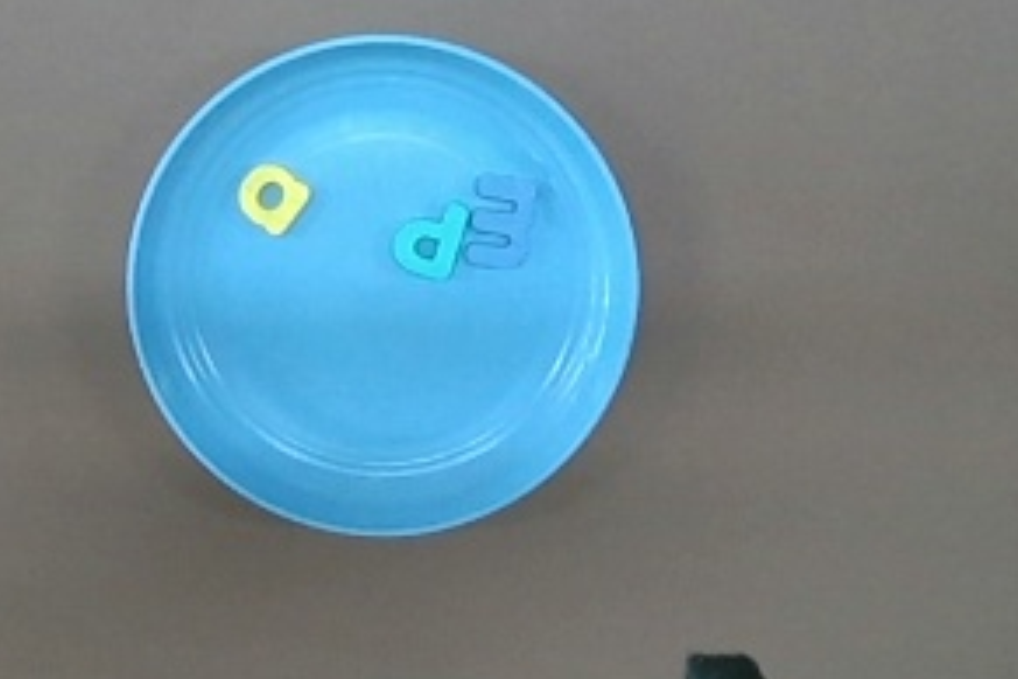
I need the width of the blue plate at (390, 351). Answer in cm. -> Approximately 20 cm.
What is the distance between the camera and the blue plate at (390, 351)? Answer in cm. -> About 55 cm from the camera.
